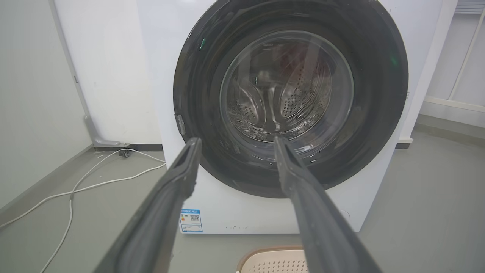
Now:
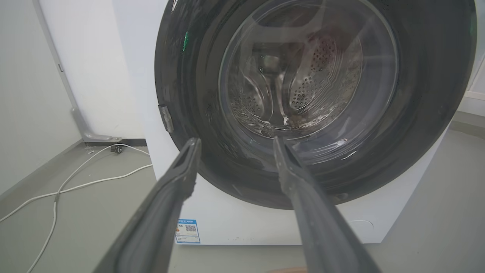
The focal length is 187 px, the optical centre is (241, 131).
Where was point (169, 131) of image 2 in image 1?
[181, 133]
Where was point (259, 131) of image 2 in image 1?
[254, 136]
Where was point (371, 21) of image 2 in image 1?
[332, 53]
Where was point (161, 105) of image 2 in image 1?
[177, 114]
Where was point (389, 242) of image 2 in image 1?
[367, 232]
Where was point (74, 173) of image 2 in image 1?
[86, 175]
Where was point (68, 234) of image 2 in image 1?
[84, 227]
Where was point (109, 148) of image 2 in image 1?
[117, 153]
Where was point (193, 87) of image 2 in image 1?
[201, 100]
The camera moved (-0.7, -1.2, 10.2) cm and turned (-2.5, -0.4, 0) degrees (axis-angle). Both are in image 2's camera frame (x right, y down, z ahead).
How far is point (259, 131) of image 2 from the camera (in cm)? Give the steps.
Same point in image 1: (254, 136)
Lens distortion: small
Without the rotation = (254, 136) rotated by (2.5, 0.4, 0) degrees = (255, 128)
Parallax in x = 255 - 259 = -4 px, too small to triangulate
Depth by eye: about 40.8 cm
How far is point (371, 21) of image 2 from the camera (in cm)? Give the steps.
Same point in image 1: (332, 53)
Lens distortion: too large to triangulate
Depth by eye: about 27.5 cm
